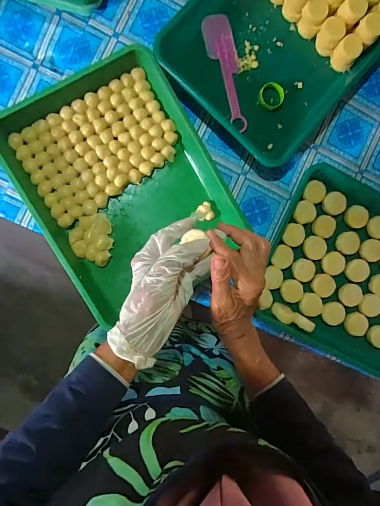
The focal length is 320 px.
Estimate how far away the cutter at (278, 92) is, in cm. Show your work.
Opposite edges: (271, 82), (271, 111)
True span across the line of sight ≈ 5.0 cm
Span in the image = 111 − 82 = 29 px
Distance = focal length × true span / span in the image = 320 × 5.0 / 29 = 55.2 cm
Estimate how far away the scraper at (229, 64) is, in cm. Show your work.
Opposite edges: (213, 14), (241, 133)
True span across the line of sight ≈ 20.5 cm
Span in the image = √((241 − 213)² + (133 − 14)²) = 122 px
Distance = focal length × true span / span in the image = 320 × 20.5 / 122 = 53.8 cm
